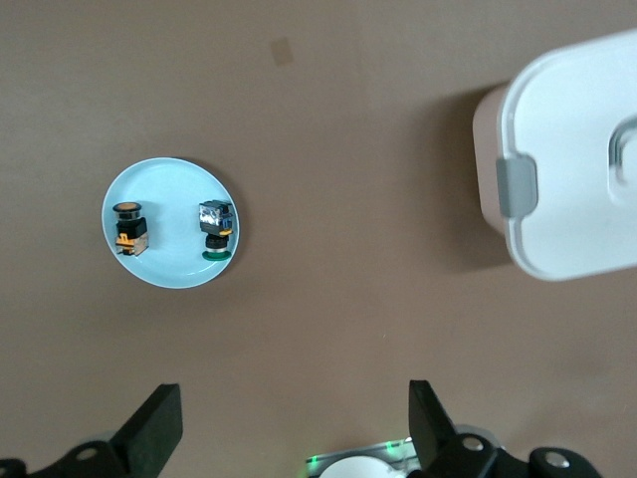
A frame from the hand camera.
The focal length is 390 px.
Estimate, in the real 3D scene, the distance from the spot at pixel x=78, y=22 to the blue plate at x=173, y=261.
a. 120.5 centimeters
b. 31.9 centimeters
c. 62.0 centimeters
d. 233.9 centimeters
b
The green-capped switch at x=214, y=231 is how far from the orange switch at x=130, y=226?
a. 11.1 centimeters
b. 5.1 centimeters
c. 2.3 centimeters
a
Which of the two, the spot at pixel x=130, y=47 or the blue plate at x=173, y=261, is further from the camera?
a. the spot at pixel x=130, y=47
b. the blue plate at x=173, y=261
b
